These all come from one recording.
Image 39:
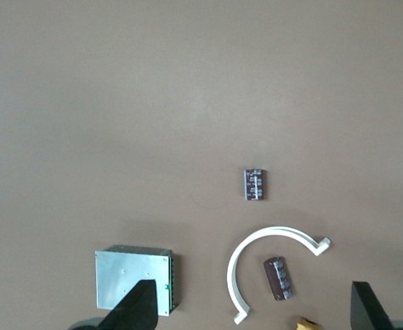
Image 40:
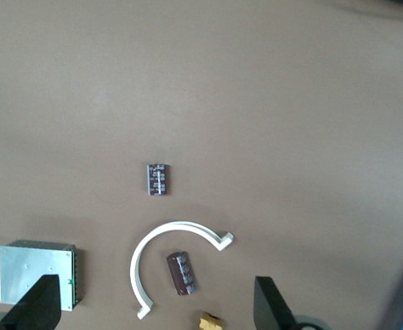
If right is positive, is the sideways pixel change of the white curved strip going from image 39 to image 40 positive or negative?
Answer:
Negative.
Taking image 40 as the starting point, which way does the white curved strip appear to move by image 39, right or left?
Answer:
Right.
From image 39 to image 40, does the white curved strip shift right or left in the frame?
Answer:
Left.
